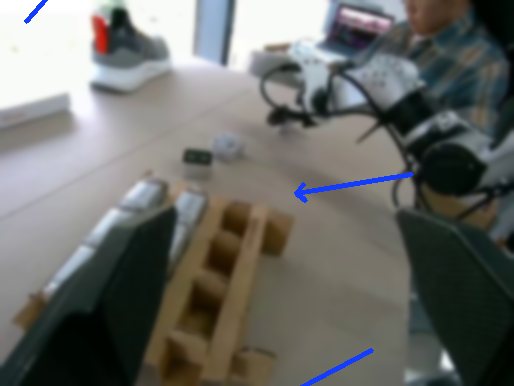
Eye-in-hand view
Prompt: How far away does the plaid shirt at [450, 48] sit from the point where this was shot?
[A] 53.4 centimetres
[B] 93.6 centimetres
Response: [B] 93.6 centimetres

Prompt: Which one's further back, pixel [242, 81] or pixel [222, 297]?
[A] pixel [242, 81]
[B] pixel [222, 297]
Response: [A] pixel [242, 81]

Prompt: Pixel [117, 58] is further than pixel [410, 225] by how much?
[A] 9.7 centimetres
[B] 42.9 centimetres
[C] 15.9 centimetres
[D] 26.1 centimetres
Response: [B] 42.9 centimetres

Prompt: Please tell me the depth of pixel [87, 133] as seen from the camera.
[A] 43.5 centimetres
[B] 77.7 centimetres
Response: [A] 43.5 centimetres

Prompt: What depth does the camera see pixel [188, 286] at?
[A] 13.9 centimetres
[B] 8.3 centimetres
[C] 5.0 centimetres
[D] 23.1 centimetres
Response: [D] 23.1 centimetres

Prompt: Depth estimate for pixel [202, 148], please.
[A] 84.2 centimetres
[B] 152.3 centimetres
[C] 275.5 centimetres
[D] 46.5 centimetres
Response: [D] 46.5 centimetres

